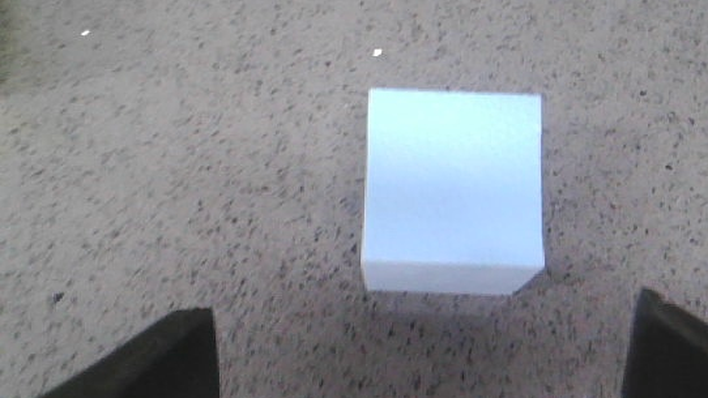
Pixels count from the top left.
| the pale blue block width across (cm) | 5.8 |
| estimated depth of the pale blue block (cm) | 21.1 |
